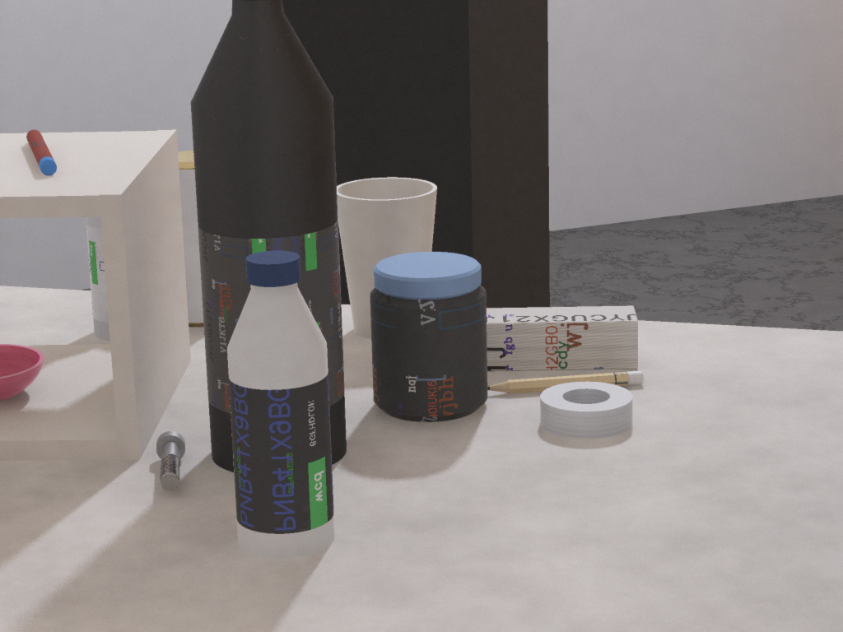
In the depth comparison of the surface at x=759, y=210 and the surface at x=191, y=154, the closer one is the surface at x=191, y=154.
The surface at x=272, y=65 has a depth from the camera of 3.8 feet.
Measured from the camera, the cup at x=380, y=232 sits behind the bottle at x=280, y=415 by 1.3 feet.
Going straight from the bottle at x=280, y=415 to the bolt at x=170, y=458 covers 0.5 feet.
The depth of the surface at x=765, y=429 is 4.2 feet.
The z-distance from the camera to the bolt at x=170, y=458 is 4.0 feet.
